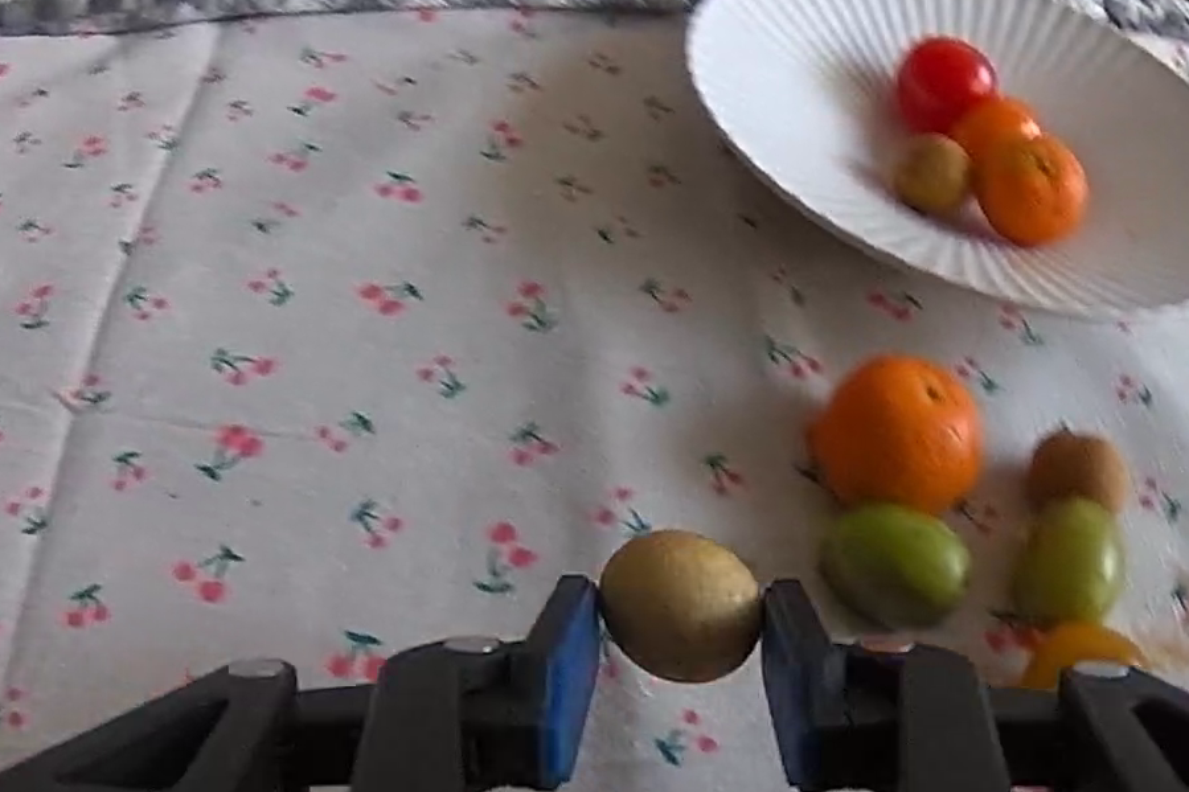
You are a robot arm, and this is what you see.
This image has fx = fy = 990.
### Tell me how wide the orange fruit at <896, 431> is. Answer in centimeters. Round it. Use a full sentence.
Width-wise, the orange fruit at <896, 431> comes in at 4 centimeters.

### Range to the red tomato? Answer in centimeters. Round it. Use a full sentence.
The red tomato has a depth from the camera of 35 centimeters.

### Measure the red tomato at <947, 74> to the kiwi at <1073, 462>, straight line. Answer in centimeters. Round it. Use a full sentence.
The direct distance between the red tomato at <947, 74> and the kiwi at <1073, 462> works out to 17 centimeters.

